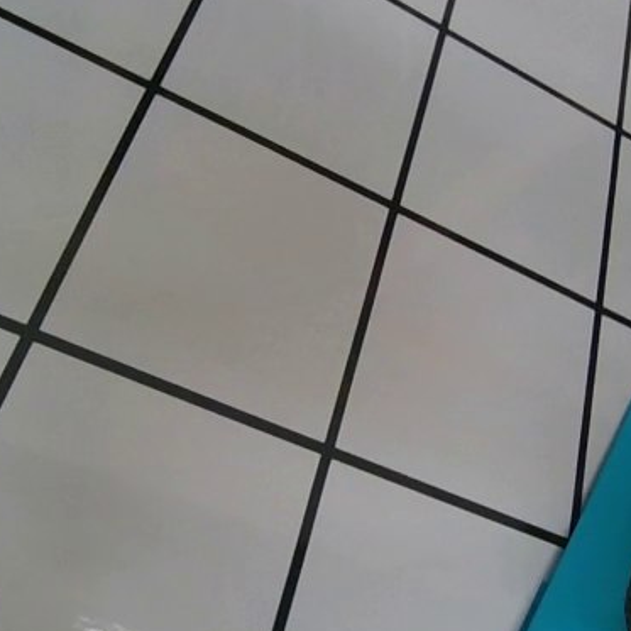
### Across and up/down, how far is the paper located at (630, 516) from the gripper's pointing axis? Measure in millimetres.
125mm to the right; 102mm down

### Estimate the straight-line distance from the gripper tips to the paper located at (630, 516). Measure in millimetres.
about 206mm

